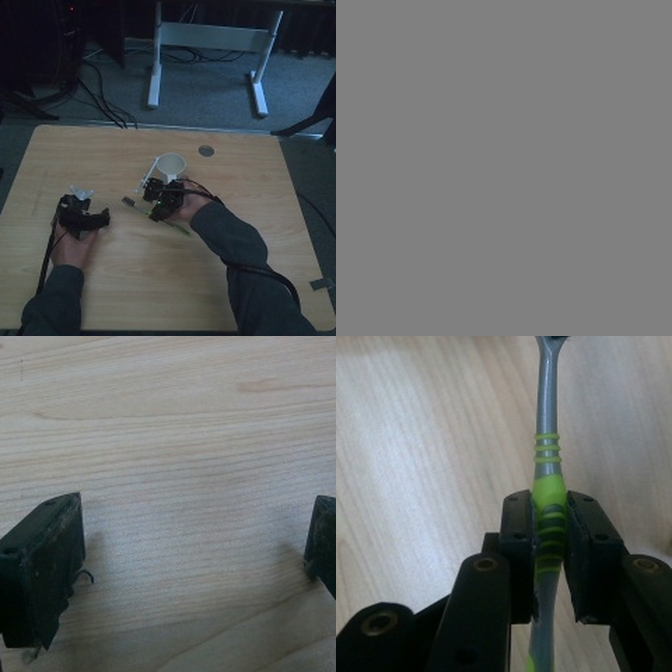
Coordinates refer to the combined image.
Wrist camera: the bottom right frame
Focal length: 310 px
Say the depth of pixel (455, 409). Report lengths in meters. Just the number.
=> 0.170
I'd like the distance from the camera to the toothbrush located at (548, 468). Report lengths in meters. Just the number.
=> 0.097
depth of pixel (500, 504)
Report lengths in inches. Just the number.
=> 6.7
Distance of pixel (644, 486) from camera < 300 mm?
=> Yes.
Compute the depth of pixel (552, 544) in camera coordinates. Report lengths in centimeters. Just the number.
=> 9.8
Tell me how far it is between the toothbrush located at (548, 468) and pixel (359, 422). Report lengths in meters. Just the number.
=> 0.126
